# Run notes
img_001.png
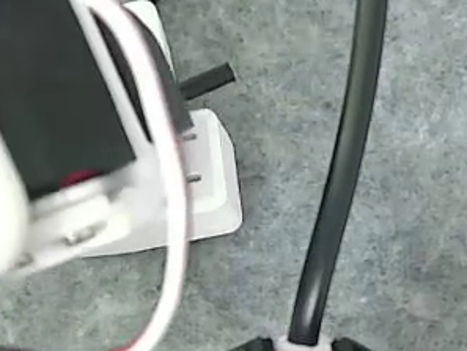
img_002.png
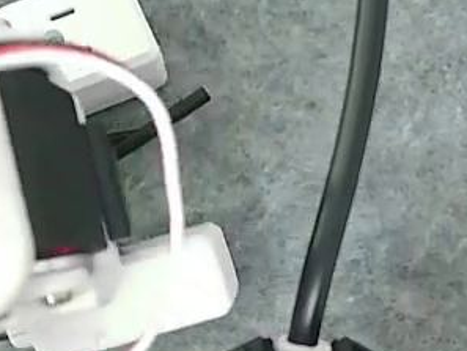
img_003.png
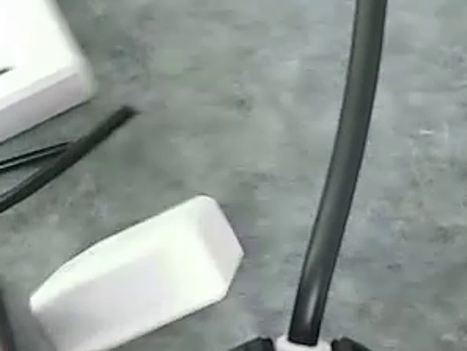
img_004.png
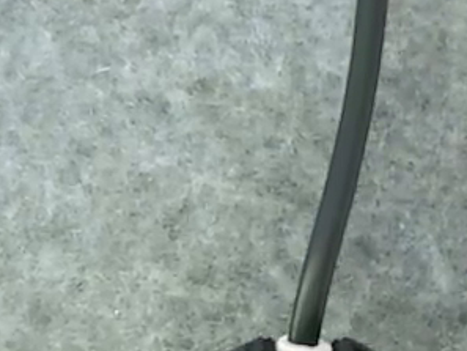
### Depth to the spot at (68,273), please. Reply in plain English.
It's about 18.0 centimeters away.

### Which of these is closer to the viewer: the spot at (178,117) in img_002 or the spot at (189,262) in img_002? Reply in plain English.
The spot at (189,262) in img_002 is closer.

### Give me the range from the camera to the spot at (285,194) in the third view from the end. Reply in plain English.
20.5 centimeters from the camera.

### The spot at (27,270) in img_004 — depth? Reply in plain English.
Approximately 18.1 centimeters.

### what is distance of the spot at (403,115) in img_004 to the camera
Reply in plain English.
It's 18.0 centimeters away.

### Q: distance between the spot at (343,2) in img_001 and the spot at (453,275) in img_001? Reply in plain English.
That's roughly 8.8 centimeters.

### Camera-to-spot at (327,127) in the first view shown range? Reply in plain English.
I'd say 20.8 centimeters.

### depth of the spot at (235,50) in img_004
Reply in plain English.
Roughly 18.8 centimeters from the viewpoint.

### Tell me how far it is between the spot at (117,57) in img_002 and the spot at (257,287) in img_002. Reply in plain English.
About 7.2 centimeters, straight-line.

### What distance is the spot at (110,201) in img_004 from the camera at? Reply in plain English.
18.2 centimeters from the camera.

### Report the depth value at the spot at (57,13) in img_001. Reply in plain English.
10.9 centimeters or so.

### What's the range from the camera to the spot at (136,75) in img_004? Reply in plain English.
I'd say 18.9 centimeters.

